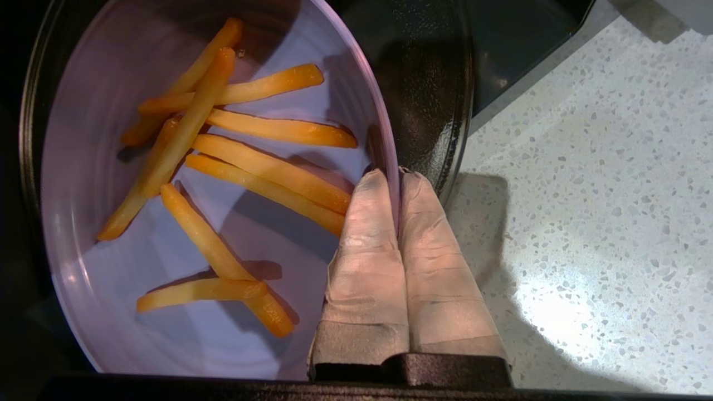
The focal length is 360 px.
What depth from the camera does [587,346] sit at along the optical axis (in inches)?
7.40

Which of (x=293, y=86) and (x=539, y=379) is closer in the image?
(x=293, y=86)

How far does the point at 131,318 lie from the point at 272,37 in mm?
149

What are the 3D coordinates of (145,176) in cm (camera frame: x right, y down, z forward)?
(-9.8, -1.1, 16.6)

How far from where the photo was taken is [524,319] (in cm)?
19.8

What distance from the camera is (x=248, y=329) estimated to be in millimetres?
161

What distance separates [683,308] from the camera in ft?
0.578

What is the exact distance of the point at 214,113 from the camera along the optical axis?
15.6 centimetres

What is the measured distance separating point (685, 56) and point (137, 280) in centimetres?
29.8

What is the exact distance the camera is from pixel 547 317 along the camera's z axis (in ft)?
0.637

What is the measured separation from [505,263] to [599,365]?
0.069 m

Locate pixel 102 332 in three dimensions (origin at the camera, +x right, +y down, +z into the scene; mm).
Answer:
(-121, 62, 168)

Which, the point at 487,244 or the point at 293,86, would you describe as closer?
the point at 293,86

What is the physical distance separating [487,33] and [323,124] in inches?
3.52

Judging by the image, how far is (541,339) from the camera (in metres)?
0.195

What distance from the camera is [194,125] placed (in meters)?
0.153

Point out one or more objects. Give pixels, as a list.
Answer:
- glass turntable (428,100)
